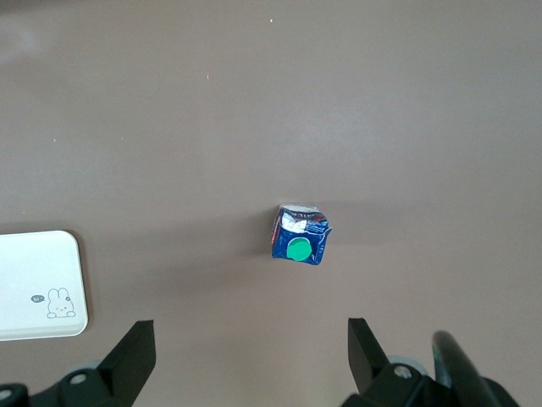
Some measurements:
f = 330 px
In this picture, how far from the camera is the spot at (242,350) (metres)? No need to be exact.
The camera sees the spot at (242,350) at a depth of 0.67 metres.
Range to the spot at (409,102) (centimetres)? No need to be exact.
The spot at (409,102) is at a depth of 61 centimetres.
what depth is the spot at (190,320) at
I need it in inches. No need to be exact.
The distance from the camera to the spot at (190,320) is 26 inches.
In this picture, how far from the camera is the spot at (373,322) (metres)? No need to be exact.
The spot at (373,322) lies at roughly 0.66 metres from the camera.
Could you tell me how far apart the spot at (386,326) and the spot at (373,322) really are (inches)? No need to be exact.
In the real scene, the spot at (386,326) and the spot at (373,322) are separated by 1 inch, point to point.
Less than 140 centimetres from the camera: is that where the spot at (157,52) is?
yes
